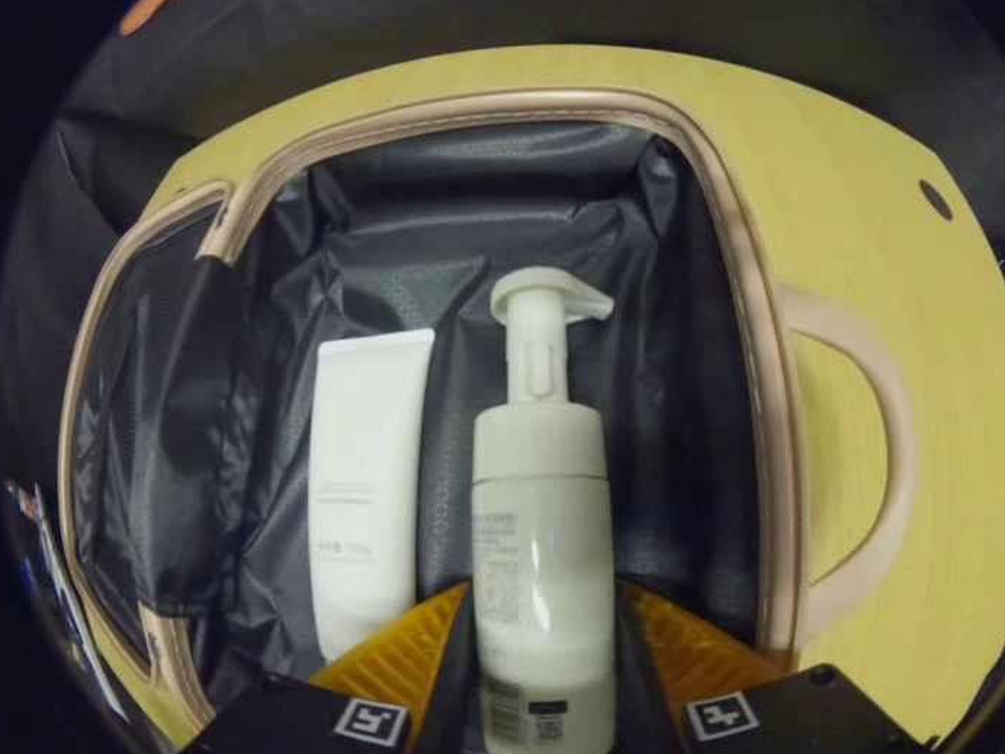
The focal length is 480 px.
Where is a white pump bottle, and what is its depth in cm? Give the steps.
Pixel: (538, 465)
Edges: (472, 520), (610, 519)
Size in pixels = sqrt((610 - 472)**2 + (520 - 519)**2) = 138 px
Actual size ~ 3.4 cm
Depth = focal length * actual size / size in pixels = 480 * 3.4 / 138 = 11.8 cm
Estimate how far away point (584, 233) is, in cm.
21.8
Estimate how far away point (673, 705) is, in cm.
7.2
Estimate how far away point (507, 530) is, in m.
0.11
